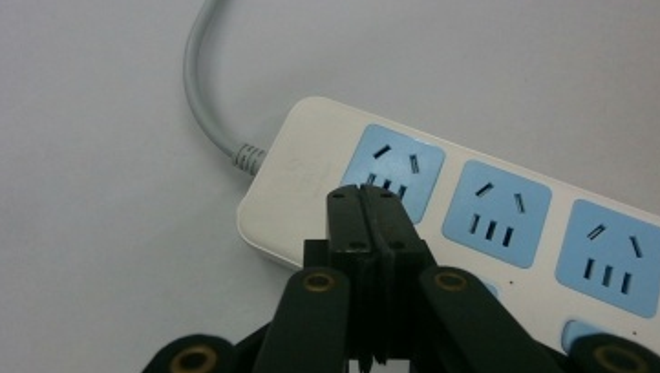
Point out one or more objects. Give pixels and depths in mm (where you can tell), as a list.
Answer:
- cable [192, 83]
- strip [505, 218]: 149 mm

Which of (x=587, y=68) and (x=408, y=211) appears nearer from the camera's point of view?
(x=408, y=211)

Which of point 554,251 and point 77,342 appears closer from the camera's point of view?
point 554,251

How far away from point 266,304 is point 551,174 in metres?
0.145

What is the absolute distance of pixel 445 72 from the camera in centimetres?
20.9

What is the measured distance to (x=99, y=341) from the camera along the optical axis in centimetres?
17.0

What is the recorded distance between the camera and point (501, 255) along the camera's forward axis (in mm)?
145

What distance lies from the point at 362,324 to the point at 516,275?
3.49 inches

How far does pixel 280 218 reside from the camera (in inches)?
6.10

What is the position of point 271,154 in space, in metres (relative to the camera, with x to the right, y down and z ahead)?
(-0.024, -0.013, 0.165)

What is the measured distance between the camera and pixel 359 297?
78mm

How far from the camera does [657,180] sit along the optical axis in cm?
18.3

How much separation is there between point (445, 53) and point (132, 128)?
17.0cm

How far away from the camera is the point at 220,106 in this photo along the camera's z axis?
20.9 cm

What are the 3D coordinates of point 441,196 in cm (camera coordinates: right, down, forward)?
(4.3, 0.4, 15.4)

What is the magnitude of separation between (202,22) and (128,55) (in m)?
0.046

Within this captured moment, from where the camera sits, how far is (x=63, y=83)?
0.218 meters
